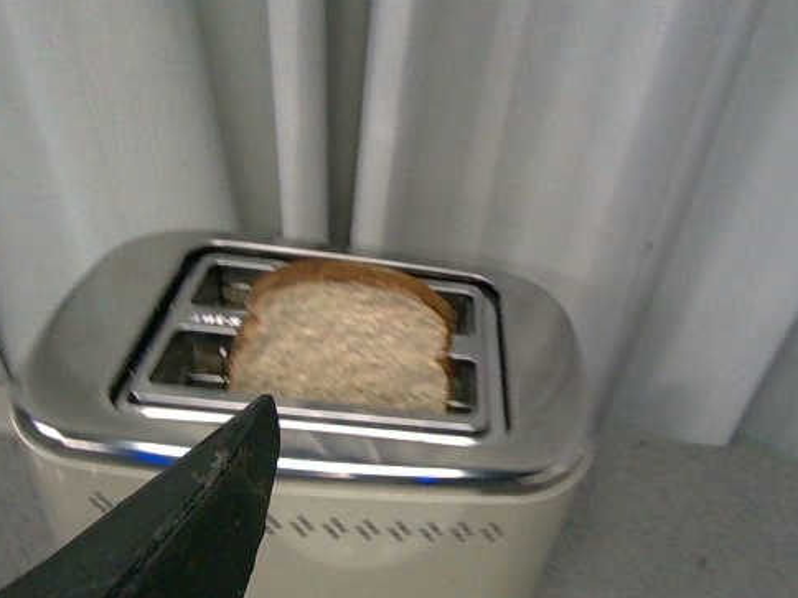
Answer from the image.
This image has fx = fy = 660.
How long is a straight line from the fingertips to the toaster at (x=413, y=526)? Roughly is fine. My estimate: 0.20 meters.
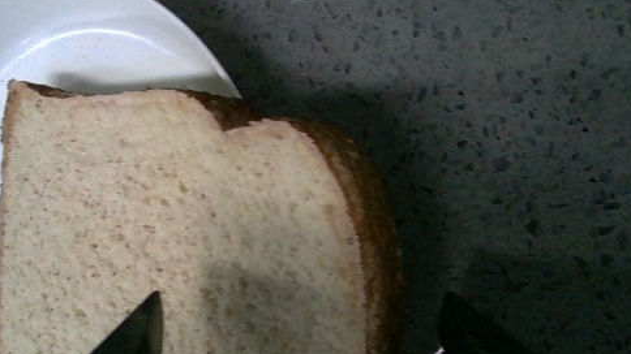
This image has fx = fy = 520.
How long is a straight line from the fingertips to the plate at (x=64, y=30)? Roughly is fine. My estimate: 0.12 meters.
